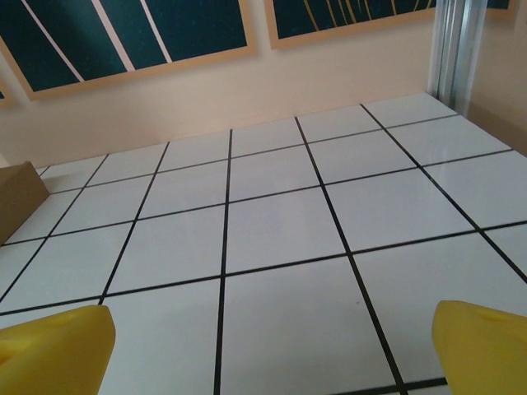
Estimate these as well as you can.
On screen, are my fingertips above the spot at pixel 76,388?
Yes
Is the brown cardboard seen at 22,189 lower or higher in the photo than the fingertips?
Higher
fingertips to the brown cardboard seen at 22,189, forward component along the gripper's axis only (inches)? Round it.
11 inches
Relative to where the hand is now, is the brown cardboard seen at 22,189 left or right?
Left
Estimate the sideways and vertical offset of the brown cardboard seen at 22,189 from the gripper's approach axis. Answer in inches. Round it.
Left 12 inches, then down 4 inches
